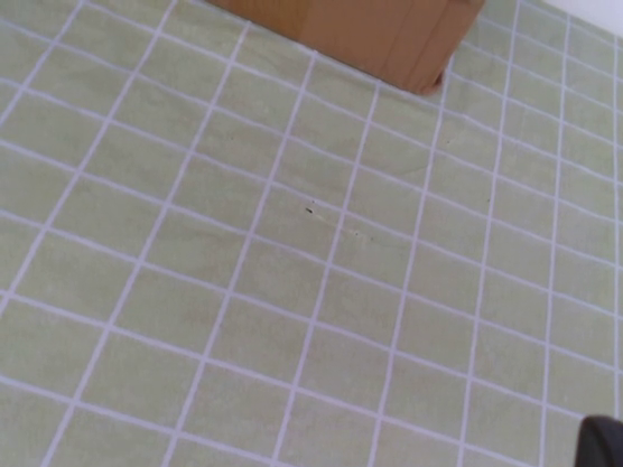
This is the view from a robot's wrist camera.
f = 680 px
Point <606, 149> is 0 in above the work surface.
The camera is 13 in above the work surface.
